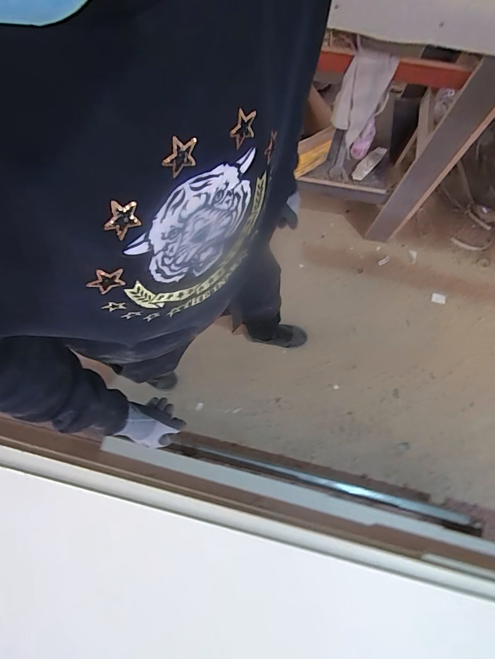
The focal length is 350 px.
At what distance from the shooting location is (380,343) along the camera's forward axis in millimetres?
1518

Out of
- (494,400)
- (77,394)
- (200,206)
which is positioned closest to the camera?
(200,206)

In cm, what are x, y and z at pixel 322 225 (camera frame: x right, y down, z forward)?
(34.6, -47.7, 159.6)

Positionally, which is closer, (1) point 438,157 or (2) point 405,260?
(1) point 438,157

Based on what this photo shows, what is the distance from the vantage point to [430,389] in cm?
148.1

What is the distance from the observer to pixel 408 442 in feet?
4.67

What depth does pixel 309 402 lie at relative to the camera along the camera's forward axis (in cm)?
143.5

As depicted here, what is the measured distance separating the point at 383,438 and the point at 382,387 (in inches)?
8.32

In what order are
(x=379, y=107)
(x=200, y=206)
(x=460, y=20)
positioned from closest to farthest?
(x=200, y=206)
(x=460, y=20)
(x=379, y=107)

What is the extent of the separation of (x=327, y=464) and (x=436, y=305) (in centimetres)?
83.5

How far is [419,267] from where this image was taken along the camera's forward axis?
155.7 centimetres

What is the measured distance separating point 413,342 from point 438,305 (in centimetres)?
19.9

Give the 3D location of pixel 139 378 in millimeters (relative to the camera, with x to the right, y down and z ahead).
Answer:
(-220, 100, 704)

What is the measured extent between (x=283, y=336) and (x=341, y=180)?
63.7 cm

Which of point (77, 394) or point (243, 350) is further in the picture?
point (243, 350)

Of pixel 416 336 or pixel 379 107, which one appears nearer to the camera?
pixel 379 107

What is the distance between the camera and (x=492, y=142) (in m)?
1.56

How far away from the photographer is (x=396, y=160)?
62.45 inches

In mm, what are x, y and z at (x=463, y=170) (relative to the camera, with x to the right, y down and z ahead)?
(992, -733, 1596)

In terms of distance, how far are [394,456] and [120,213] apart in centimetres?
147.9

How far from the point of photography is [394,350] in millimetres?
1507

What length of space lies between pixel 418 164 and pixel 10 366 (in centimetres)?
129.7

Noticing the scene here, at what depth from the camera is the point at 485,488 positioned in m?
1.37
